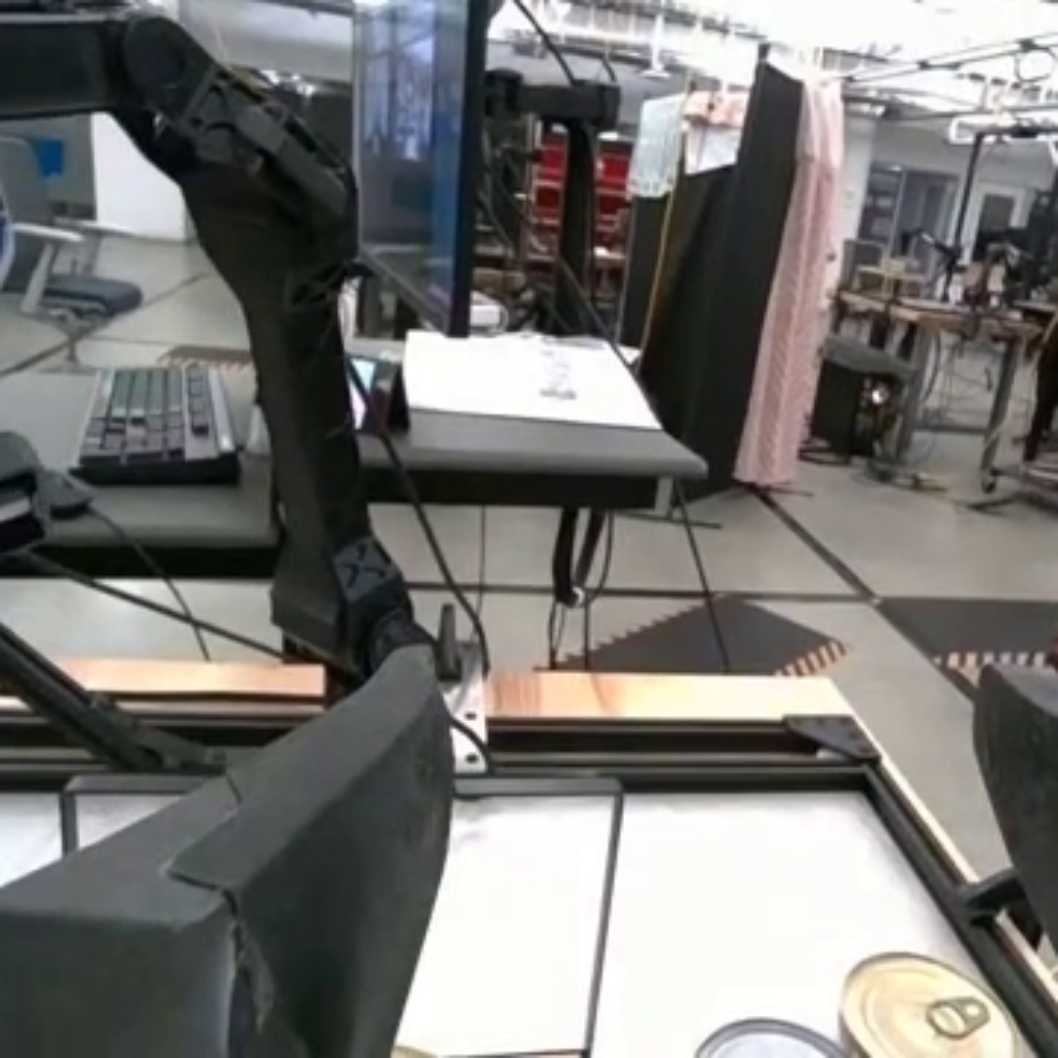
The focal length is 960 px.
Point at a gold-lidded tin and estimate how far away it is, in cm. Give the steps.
Pixel: (924, 1012)
Edges: (841, 1005), (1000, 1005)
Size in pixels = 1000 - 841 = 159 px
Physical size ~ 8.3 cm
Distance = focal length * physical size / size in pixels = 960 * 8.3 / 159 = 50.1 cm
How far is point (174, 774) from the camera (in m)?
0.613
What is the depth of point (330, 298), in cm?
50.1
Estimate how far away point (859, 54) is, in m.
4.873
